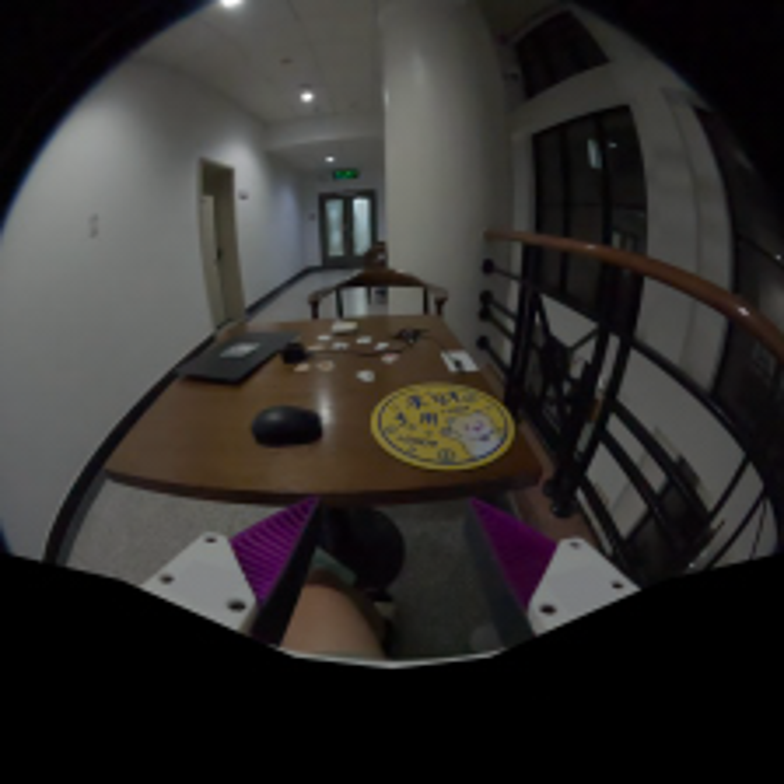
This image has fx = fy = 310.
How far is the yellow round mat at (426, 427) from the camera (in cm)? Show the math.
Actual size ≈ 21.4 cm
Edges: (372, 427), (512, 427)
Size in the image = 512 − 372 = 140 px
Distance from the camera = focal length × actual size / size in the image = 310 × 21.4 / 140 = 47.4 cm
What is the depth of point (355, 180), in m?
5.68
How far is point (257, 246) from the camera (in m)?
3.93
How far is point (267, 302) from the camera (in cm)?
454.4
